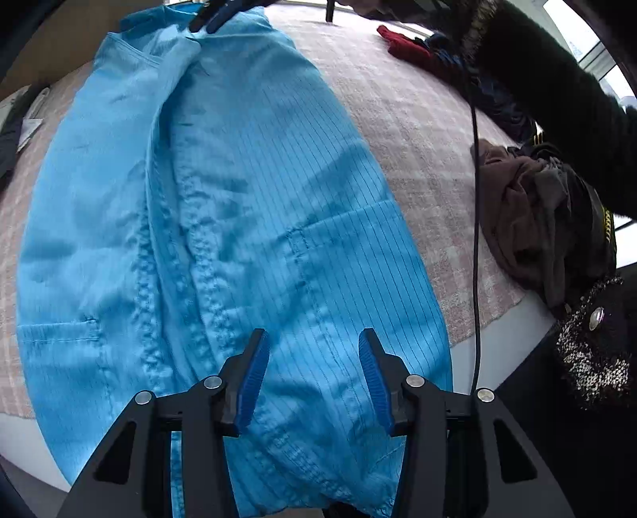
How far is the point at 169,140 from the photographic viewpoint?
14.2 centimetres

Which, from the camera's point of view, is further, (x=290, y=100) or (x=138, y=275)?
(x=290, y=100)

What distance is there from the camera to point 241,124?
156mm

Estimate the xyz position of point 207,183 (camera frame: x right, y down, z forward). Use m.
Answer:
(-0.069, -0.055, 0.140)

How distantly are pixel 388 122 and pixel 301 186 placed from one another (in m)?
0.126

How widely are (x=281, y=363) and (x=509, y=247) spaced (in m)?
0.236

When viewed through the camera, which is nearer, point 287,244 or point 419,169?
point 287,244

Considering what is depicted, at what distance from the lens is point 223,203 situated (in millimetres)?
140

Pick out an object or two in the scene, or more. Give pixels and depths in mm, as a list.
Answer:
- checked cover (418, 132): 205 mm

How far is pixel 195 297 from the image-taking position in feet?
0.410

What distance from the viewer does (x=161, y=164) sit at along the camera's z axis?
0.136m

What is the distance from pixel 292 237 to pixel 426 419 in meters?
0.118

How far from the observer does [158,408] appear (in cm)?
6.3

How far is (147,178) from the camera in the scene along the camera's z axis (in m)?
0.127

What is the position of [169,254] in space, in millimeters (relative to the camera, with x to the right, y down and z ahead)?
(-84, -9, 125)

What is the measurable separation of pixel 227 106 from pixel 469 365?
0.295m

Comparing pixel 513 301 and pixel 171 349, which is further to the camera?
pixel 513 301

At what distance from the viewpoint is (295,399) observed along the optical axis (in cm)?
12.3
